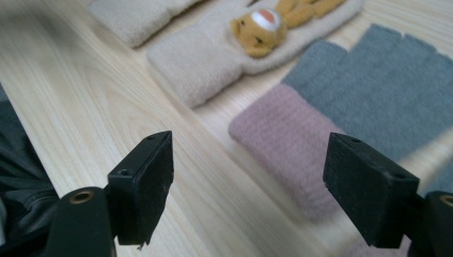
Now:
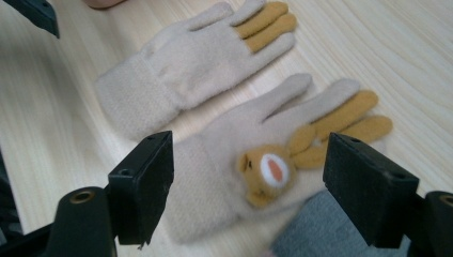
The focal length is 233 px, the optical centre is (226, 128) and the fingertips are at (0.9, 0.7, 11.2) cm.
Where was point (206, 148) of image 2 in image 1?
[200, 29]
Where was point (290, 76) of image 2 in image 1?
out of view
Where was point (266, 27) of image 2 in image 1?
out of view
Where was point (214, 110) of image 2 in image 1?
[200, 14]
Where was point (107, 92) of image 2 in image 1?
[101, 7]
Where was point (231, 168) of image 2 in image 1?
[227, 40]
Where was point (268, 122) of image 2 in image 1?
[253, 6]
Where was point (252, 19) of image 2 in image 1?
out of view
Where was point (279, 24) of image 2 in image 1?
out of view
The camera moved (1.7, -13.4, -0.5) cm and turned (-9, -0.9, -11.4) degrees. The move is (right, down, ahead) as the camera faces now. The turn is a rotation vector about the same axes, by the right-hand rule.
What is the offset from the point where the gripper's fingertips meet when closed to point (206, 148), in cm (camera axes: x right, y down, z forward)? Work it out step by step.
Same point in image 1: (200, 29)
Lens distortion: small
Corrected for the turn = (200, 29) rotated by (9, 0.9, 11.4) degrees = (227, -21)
Shift in y = -21 − 148 = -169 px
Pixels from centre = -21 − 128 = -149 px
Depth = (focal length × move down − pixels from centre × move ahead) ÷ shift = (233 × (-13.4) − (-149) × (-0.5)) ÷ (-169) = (-3122.2 − 74.5) ÷ (-169) = -3196.7 ÷ (-169) = 18.9 cm
Right of the camera = (x − centre x) × depth ÷ focal length = (206 − 226) × 18.9 ÷ 233 = -1.6 cm
Down from the camera = (y − centre y) × depth ÷ focal length = (148 − 128) × 18.9 ÷ 233 = 1.6 cm
From the fingertips = (right, down, depth) − fingertips = (-1.6, 1.6, 18.9) − (0.9, 0.7, 11.2) = (-2.5, 0.9, 7.7) cm
Is that point where the fingertips would close? no
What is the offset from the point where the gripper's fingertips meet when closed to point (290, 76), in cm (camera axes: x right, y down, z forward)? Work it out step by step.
Same point in image 1: out of view, so can't triangulate
Depth by eye ≈ 21.5 cm
Right of the camera = (x − centre x) × depth ÷ focal length = (290 − 226) × 21.5 ÷ 233 = 5.9 cm
Down from the camera = (y − centre y) × depth ÷ focal length = (76 − 128) × 21.5 ÷ 233 = -4.8 cm
From the fingertips = (right, down, depth) − fingertips = (5.9, -4.8, 21.5) − (0.9, 0.7, 11.2) = (5.0, -5.5, 10.3) cm
Is that point where the fingertips would close? no
